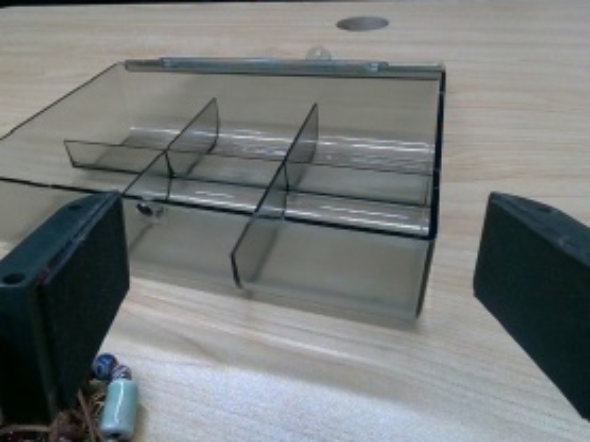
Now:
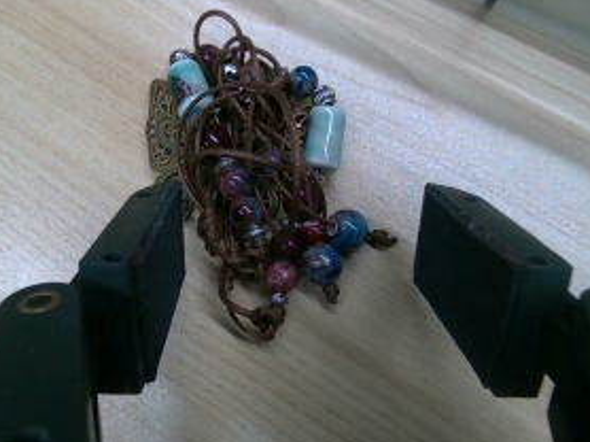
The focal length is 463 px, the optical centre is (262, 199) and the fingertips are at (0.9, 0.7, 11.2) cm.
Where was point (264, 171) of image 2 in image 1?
out of view
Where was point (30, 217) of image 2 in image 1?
out of view
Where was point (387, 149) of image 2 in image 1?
[181, 408]
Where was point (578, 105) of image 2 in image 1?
[328, 339]
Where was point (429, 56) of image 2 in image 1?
[213, 330]
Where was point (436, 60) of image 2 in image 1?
[218, 331]
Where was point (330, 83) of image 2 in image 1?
[130, 364]
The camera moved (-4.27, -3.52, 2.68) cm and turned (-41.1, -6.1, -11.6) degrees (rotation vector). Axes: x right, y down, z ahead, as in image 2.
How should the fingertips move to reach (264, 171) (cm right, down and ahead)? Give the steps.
In image 1: out of view, so can't triangulate
Depth by eye ≈ 11.1 cm
Right of the camera = (x - centre x) * depth / focal length = (264 - 262) * 11.1 / 463 = 0.0 cm
Down from the camera = (y - centre y) * depth / focal length = (171 - 199) * 11.1 / 463 = -0.7 cm
From the fingertips = (right, down, depth) - fingertips = (0.0, -0.7, 11.1) - (0.9, 0.7, 11.2) = (-0.9, -1.4, -0.1) cm
Is that point where the fingertips would close? maybe
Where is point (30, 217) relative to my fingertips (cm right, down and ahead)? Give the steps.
In image 1: out of view, so can't triangulate
Depth by eye ≈ 12.2 cm
Right of the camera = (x - centre x) * depth / focal length = (30 - 262) * 12.2 / 463 = -6.1 cm
Down from the camera = (y - centre y) * depth / focal length = (217 - 199) * 12.2 / 463 = 0.5 cm
From the fingertips = (right, down, depth) - fingertips = (-6.1, 0.5, 12.2) - (0.9, 0.7, 11.2) = (-7.0, -0.2, 1.0) cm
Is that point where the fingertips would close? no
